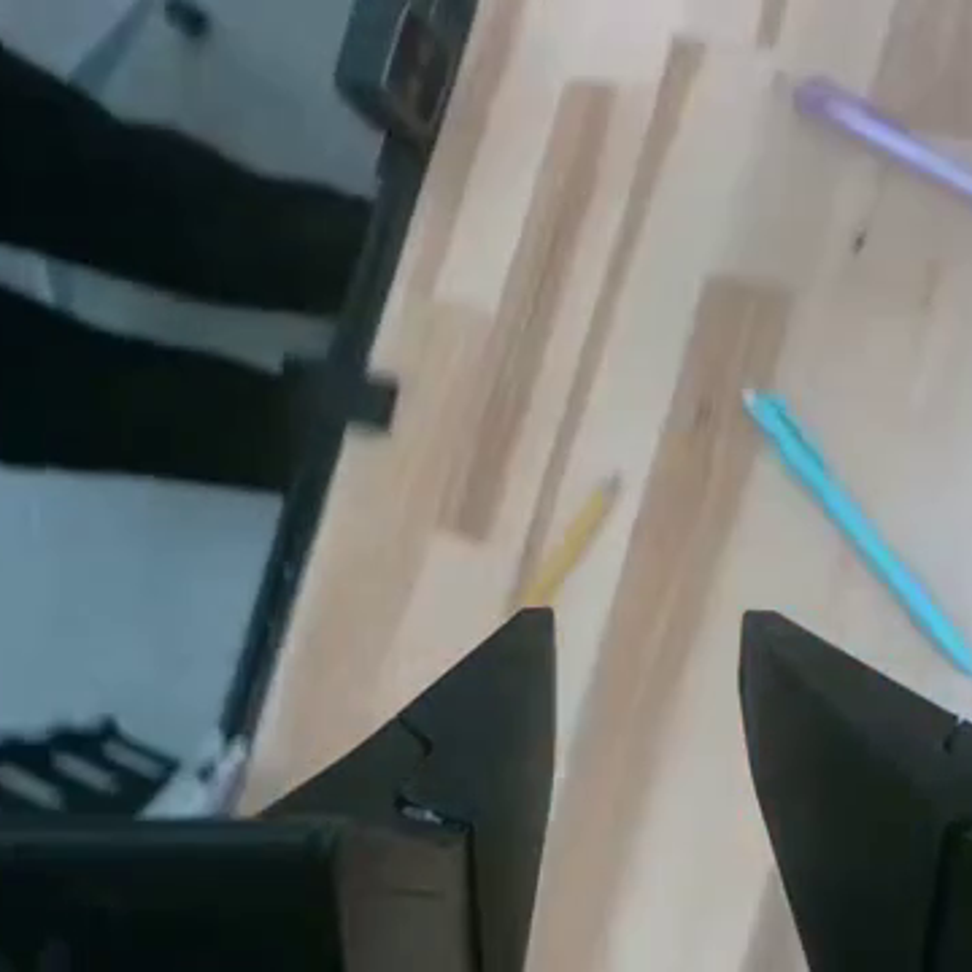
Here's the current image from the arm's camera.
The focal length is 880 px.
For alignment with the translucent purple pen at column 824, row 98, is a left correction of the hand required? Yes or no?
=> No.
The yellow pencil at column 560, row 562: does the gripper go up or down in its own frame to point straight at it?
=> Down.
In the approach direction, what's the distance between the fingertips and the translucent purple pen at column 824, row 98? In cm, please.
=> Around 30.3 cm.
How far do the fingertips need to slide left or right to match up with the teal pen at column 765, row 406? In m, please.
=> Right: 0.070 m.
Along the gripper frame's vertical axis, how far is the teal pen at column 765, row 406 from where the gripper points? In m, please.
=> Down: 0.037 m.
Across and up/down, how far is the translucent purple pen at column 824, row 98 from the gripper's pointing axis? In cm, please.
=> Right: 9.8 cm; up: 8.2 cm.
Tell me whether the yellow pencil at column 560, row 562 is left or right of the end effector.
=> Left.
